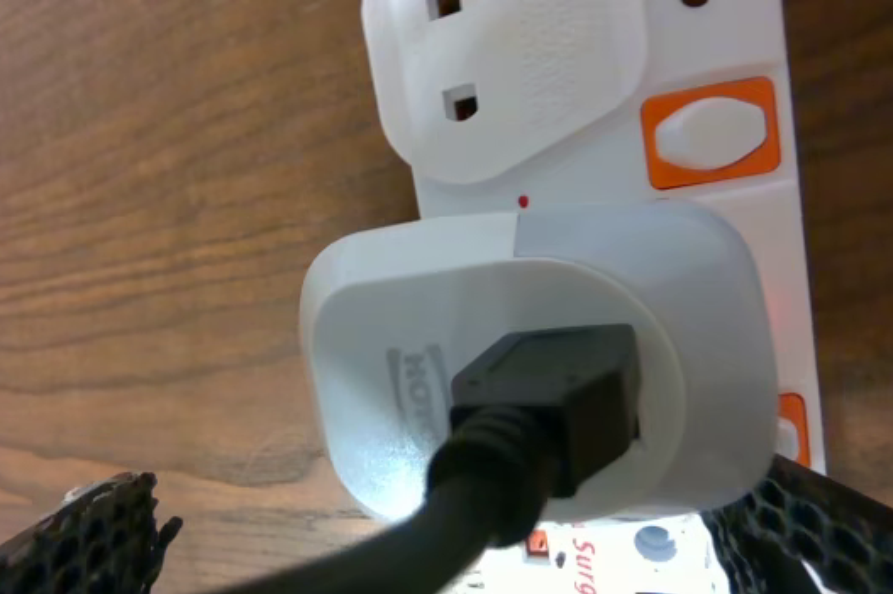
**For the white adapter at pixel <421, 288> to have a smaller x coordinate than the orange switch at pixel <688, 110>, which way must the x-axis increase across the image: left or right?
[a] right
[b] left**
[a] right

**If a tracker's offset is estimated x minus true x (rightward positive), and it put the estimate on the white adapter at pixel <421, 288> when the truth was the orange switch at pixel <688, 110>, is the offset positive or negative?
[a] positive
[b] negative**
[b] negative

